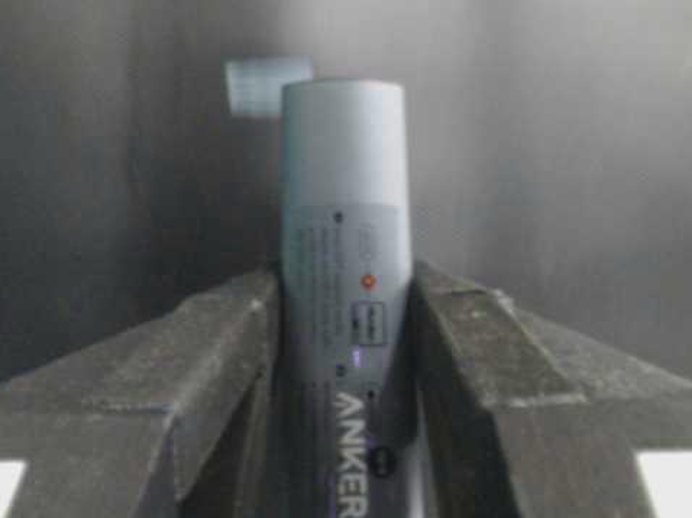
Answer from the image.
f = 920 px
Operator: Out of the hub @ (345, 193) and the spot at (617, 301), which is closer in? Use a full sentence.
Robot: Of the spot at (617, 301) and the hub @ (345, 193), the one nearer the lens is the hub @ (345, 193).
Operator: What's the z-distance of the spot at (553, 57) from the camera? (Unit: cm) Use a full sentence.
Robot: The distance from the camera to the spot at (553, 57) is 20.3 cm.
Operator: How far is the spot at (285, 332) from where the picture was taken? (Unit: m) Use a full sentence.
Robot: From the viewpoint of this photo, the spot at (285, 332) is 0.155 m away.
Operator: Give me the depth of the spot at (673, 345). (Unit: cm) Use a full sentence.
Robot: From the viewpoint of this photo, the spot at (673, 345) is 21.2 cm away.
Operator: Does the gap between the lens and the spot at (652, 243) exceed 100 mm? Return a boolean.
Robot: true
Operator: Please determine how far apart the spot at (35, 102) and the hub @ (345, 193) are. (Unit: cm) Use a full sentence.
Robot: The distance from the spot at (35, 102) to the hub @ (345, 193) is 7.3 cm.
